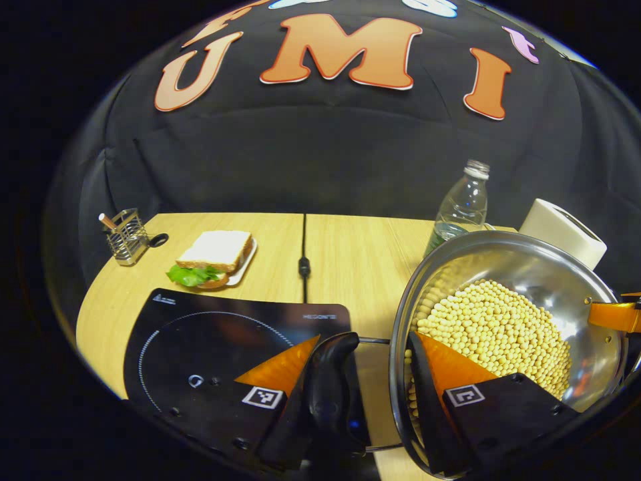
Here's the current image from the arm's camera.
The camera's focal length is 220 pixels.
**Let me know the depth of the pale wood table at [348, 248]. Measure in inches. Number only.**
17.1

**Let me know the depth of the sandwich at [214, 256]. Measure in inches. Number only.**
12.6

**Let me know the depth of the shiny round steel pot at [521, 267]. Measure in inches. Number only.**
6.3

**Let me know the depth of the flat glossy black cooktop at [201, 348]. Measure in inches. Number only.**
7.5

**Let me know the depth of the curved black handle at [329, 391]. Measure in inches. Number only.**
3.1

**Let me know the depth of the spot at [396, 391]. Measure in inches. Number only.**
2.9

